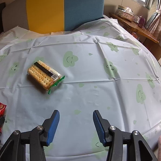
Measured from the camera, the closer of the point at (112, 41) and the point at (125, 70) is the point at (125, 70).
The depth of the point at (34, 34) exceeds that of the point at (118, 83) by 0.386 metres.
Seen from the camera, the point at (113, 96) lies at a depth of 0.189 metres.
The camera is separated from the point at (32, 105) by 0.159 metres.
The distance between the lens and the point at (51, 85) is 0.176 metres.
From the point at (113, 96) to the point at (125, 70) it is 0.109 metres.
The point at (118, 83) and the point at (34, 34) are 0.776 metres apart.
